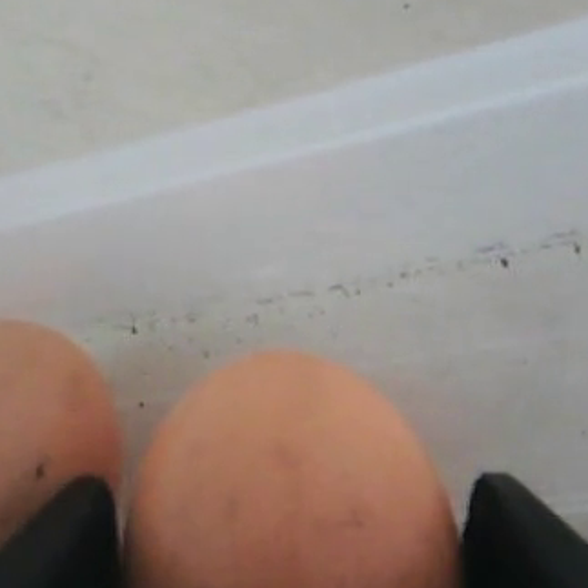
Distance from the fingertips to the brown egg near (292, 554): 23 millimeters.
